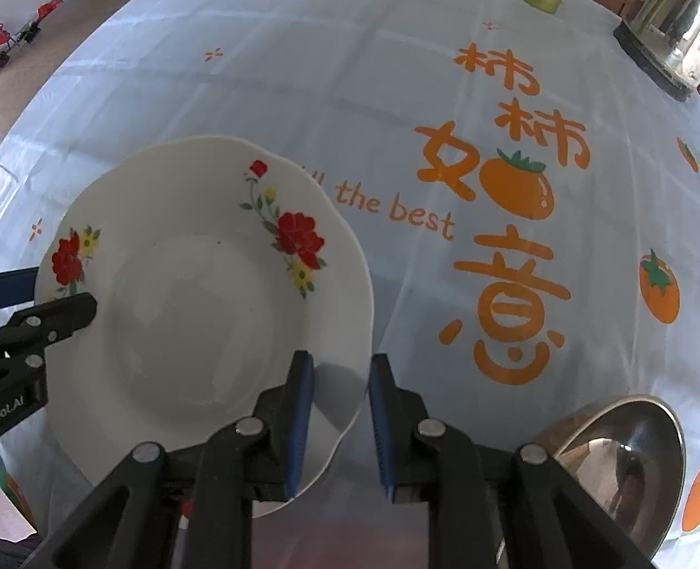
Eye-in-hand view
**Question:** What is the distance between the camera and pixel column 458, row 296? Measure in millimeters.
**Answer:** Close to 177 mm.

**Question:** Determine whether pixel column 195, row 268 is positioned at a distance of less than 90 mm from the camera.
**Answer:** no

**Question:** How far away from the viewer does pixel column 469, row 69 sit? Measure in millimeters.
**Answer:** Somewhere near 228 mm.

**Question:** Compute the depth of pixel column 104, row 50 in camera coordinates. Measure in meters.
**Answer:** I'd say 0.253 m.

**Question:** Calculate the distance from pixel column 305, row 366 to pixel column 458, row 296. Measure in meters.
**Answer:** Close to 0.103 m.

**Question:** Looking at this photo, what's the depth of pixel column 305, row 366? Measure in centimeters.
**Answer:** Looks like 10.7 cm.

